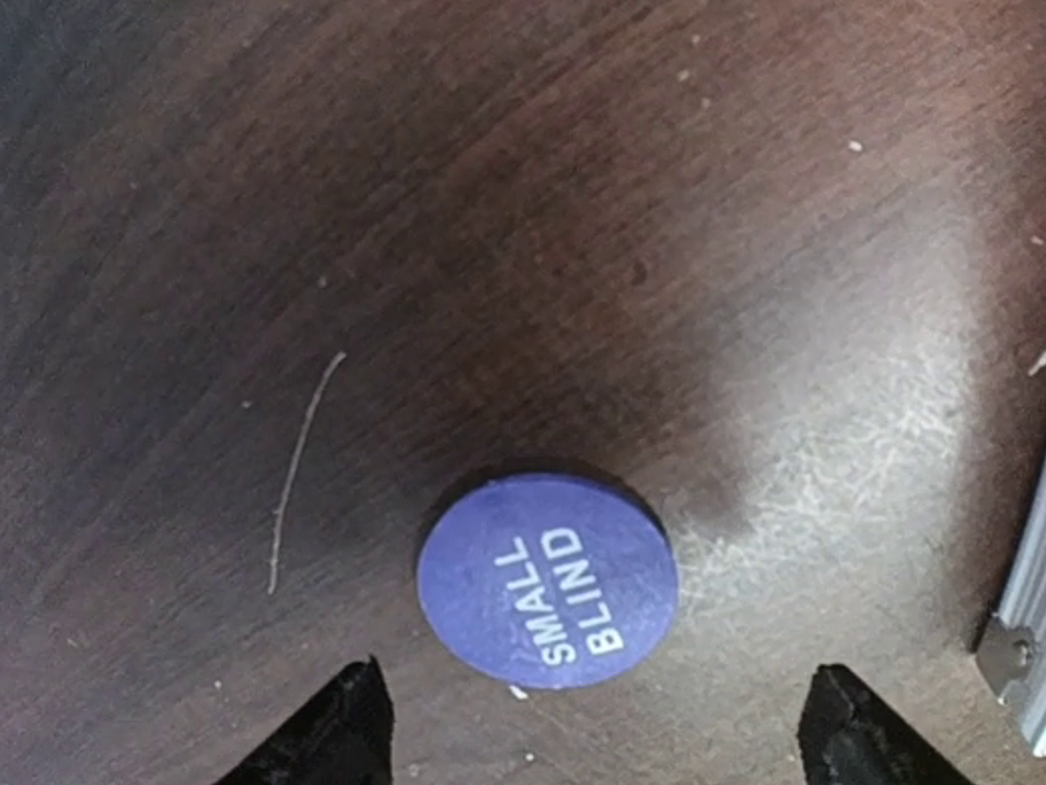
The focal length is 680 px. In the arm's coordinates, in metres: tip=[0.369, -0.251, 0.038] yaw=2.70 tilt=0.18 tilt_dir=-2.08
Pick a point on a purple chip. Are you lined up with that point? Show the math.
Purple chip: at (546, 570)
Where the gripper would land: (594, 618)
Offset right in the image ≈ -0.009 m
Offset up in the image ≈ 0.010 m
Image right, in the arm's axes = (cos(yaw), sin(yaw)) = (cos(2.70), sin(2.70)) = (-0.904, 0.427)
Image up, in the arm's axes = (-sin(yaw), cos(yaw)) = (-0.427, -0.904)
Move = offset right × image right + offset up × image up = -0.009 × (-0.904, 0.427) + 0.010 × (-0.427, -0.904) = (0.004, -0.013) m
New position = tip + move = (0.369, -0.251) + (0.004, -0.013) = (0.373, -0.264) m
Distance to move = √(0.004² + (-0.013)²) = 0.014 m
Lined up (within 0.02 m)? 0.014 < 0.02, so yes
